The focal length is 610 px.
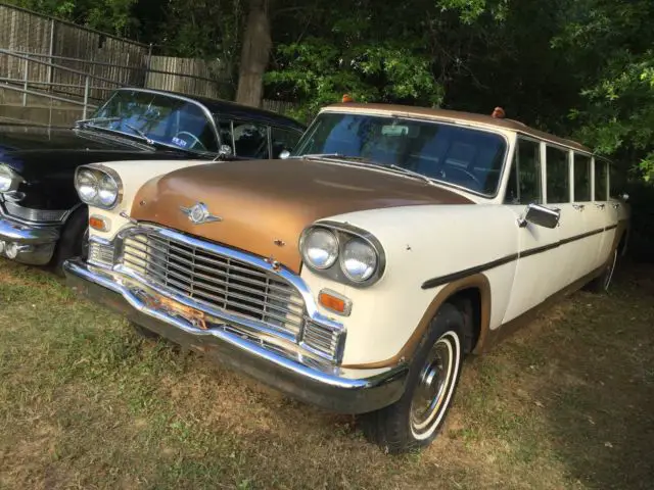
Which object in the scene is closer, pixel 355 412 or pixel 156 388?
pixel 355 412

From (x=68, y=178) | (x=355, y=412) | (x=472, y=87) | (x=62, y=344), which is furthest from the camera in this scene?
(x=472, y=87)

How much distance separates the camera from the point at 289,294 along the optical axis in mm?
2758

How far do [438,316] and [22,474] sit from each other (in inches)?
79.6

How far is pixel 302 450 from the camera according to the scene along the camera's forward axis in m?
3.08

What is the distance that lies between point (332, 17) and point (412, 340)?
852 cm

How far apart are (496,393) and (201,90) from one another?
13.2 m

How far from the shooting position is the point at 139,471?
2.76m

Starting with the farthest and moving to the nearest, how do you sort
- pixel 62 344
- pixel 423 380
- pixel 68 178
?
pixel 68 178, pixel 62 344, pixel 423 380

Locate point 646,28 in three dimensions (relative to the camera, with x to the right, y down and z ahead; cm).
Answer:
(340, -231, 651)

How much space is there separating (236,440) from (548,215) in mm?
2114

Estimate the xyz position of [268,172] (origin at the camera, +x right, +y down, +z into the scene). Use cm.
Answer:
(-35, -43, 362)

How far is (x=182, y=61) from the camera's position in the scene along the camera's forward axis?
15.6m

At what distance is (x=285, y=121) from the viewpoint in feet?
21.0

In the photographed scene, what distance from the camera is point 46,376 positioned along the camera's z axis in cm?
341

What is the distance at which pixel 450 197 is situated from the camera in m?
3.59

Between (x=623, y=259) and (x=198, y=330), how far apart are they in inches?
339

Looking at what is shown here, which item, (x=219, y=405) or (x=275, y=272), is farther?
(x=219, y=405)

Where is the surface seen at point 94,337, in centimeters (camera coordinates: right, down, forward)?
(-150, 60, 394)

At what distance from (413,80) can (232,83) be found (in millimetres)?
5998

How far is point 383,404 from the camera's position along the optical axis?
2.72 m

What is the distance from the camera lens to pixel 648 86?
6020 millimetres

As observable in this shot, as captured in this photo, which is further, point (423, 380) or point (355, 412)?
point (423, 380)
